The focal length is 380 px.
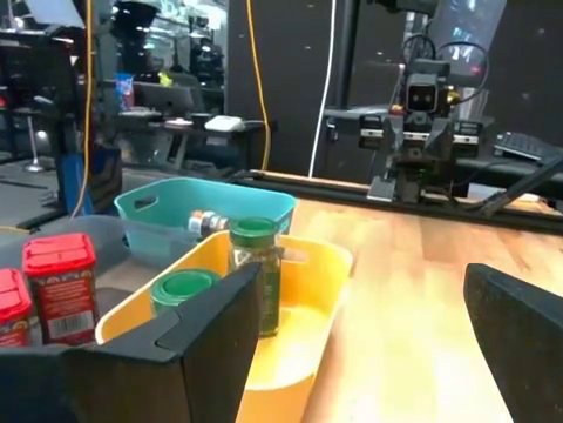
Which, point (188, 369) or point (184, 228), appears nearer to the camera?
point (188, 369)

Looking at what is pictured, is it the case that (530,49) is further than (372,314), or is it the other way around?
(530,49)

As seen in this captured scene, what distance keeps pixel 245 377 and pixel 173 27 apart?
12.844ft

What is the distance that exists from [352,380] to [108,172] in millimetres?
2952

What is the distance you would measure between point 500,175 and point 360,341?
793 millimetres

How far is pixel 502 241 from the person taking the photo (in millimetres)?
627

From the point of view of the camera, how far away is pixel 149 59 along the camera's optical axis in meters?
3.594

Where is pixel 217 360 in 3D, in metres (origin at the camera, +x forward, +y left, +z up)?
(0.074, 0.012, -0.028)

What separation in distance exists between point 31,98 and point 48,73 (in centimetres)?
23.0

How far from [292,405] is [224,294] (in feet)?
0.598

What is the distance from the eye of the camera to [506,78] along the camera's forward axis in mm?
2666

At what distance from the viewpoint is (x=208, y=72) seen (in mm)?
3574

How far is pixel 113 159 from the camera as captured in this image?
9.658 ft

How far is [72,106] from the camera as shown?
238.8 cm

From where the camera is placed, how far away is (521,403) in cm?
7.5

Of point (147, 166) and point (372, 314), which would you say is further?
point (147, 166)

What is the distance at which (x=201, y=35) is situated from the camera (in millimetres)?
3497

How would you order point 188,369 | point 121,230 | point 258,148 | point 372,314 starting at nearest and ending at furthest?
point 188,369
point 372,314
point 121,230
point 258,148

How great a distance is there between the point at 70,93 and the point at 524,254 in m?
2.510

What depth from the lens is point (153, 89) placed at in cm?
258.6

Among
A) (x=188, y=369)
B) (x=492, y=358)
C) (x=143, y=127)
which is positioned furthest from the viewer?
(x=143, y=127)

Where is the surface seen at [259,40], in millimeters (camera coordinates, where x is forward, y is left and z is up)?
(2717, 147, 1203)

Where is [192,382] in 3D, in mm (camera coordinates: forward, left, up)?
(65, 15, -29)
